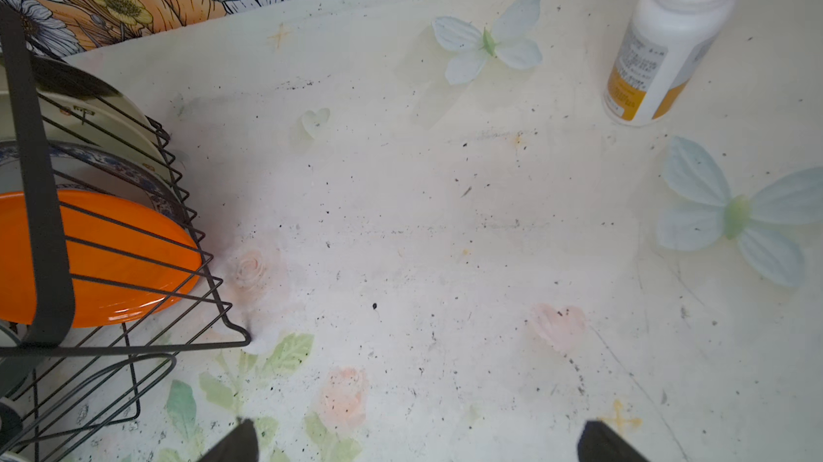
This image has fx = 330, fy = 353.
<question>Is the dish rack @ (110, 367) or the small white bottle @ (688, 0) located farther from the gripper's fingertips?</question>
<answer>dish rack</answer>
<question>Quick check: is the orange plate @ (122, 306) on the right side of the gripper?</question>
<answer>nope</answer>
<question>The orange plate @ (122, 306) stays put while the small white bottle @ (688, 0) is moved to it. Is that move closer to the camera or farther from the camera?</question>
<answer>farther</answer>
